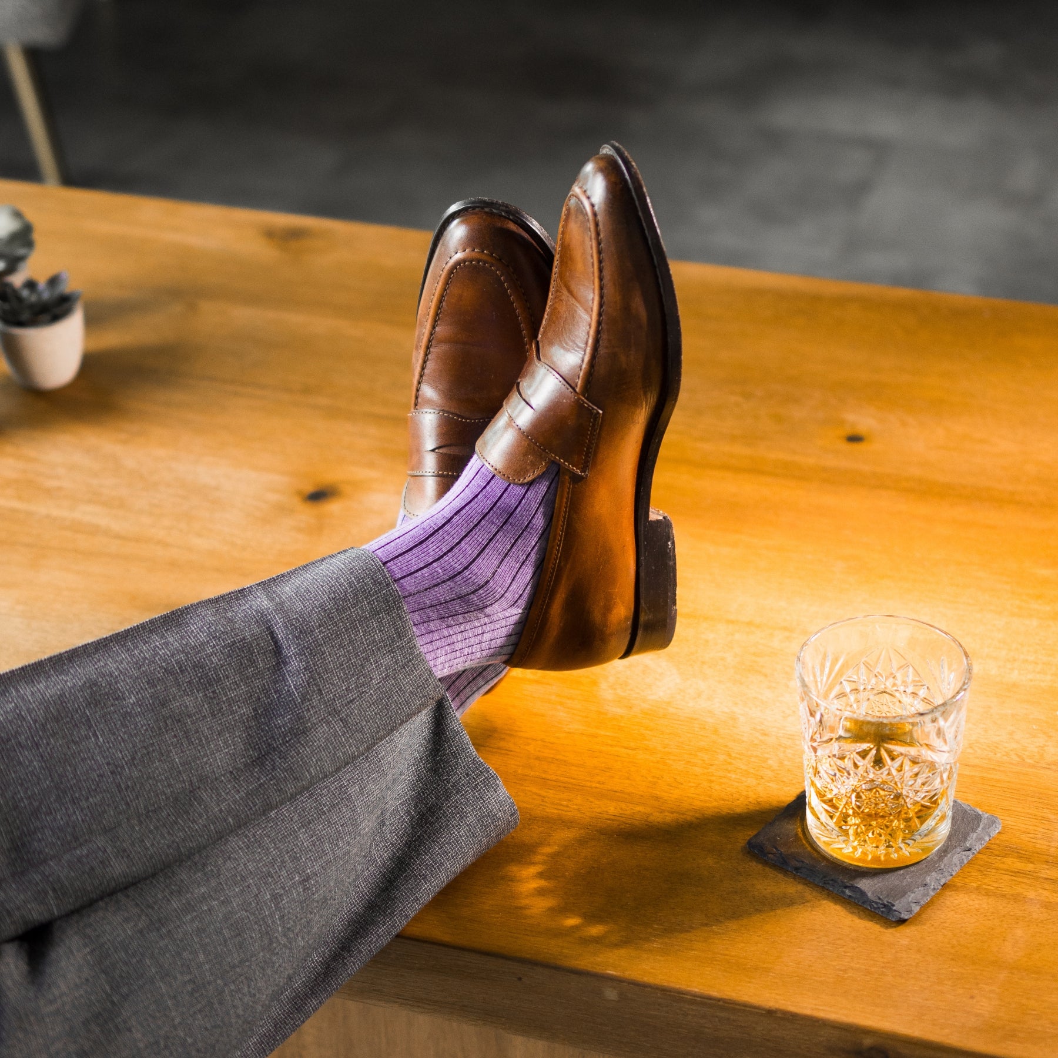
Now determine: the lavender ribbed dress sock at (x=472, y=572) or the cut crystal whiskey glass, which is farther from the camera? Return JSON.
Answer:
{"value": "lavender ribbed dress sock"}
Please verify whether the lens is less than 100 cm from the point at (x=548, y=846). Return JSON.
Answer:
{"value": true}
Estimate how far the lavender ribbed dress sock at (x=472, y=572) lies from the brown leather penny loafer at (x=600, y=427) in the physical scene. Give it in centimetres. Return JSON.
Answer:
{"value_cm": 9.5}
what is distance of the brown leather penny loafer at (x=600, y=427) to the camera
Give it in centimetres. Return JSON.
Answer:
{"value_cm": 91.1}
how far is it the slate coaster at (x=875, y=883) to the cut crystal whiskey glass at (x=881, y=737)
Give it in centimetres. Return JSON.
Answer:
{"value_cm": 8.1}
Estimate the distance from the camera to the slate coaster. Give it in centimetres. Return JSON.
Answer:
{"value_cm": 83.1}
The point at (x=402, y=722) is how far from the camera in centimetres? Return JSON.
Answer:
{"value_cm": 81.6}
